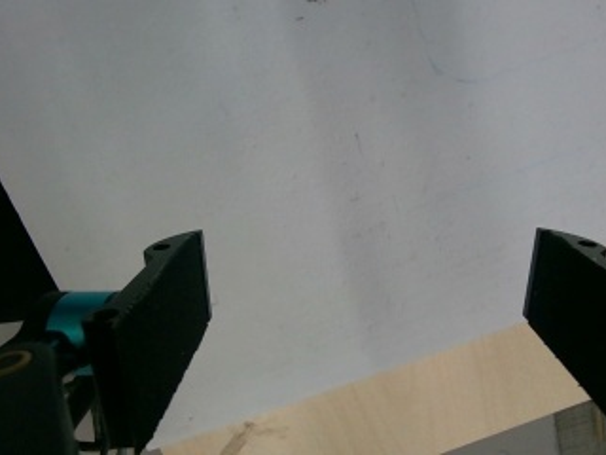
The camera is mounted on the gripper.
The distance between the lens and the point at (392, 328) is 324 millimetres.
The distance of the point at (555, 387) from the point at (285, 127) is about 338 millimetres.
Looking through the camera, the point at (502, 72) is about 283 millimetres away.
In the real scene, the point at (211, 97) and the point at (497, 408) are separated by 361 millimetres, point to point.
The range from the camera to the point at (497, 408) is 370 millimetres.
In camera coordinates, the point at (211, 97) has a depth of 278 millimetres.
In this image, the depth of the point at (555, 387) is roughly 367 millimetres.
